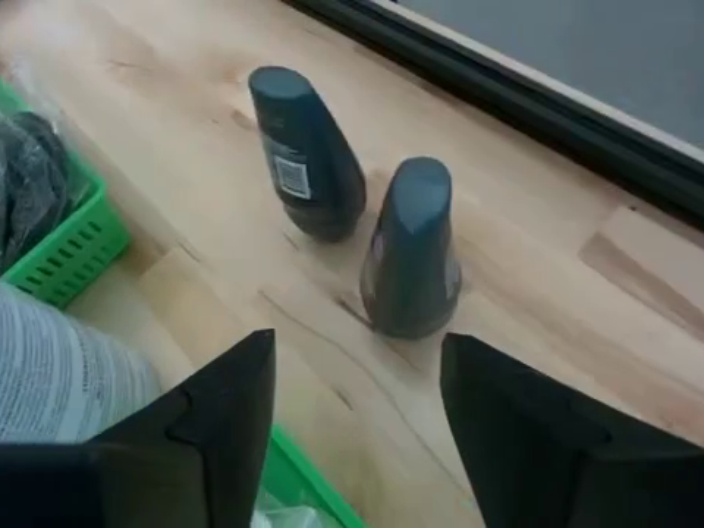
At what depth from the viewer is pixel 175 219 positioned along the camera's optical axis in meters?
0.29

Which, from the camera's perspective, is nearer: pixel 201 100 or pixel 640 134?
pixel 640 134

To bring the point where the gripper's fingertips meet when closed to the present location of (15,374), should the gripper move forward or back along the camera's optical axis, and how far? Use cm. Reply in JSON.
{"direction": "forward", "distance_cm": 3.7}

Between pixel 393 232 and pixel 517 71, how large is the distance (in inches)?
7.43

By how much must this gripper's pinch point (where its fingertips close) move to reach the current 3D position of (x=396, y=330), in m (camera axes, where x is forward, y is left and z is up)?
(0.109, -0.018, -0.011)

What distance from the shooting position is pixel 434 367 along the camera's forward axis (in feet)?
0.78

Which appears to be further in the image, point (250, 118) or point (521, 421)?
point (250, 118)

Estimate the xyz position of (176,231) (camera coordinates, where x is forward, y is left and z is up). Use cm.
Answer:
(29.1, 11.0, 2.1)

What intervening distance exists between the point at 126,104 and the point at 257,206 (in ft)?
0.49

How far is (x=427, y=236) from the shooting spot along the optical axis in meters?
0.15

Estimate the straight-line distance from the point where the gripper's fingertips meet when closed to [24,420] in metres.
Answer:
0.12

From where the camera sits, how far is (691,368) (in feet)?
0.73

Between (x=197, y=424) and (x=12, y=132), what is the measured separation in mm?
241

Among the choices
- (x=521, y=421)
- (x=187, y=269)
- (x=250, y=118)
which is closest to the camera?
(x=521, y=421)

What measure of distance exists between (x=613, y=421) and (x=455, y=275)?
124 millimetres

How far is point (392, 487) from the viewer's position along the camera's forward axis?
21.5cm

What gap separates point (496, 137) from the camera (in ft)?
0.96

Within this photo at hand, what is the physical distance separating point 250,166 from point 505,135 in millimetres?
159

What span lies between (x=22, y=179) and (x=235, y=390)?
0.22 meters

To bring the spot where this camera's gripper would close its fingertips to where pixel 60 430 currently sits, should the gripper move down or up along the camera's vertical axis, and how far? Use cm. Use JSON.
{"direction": "down", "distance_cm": 4.2}

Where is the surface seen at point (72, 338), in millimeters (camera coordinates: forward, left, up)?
(186, 115, -30)

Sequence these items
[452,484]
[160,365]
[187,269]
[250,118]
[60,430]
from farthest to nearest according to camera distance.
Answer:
1. [250,118]
2. [187,269]
3. [160,365]
4. [452,484]
5. [60,430]

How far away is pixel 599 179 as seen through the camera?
271 mm

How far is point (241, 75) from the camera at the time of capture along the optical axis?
13.52 inches

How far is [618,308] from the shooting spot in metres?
0.24

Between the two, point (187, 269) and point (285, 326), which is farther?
point (187, 269)

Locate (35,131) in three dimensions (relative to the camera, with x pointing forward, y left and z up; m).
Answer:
(0.244, 0.172, 0.072)
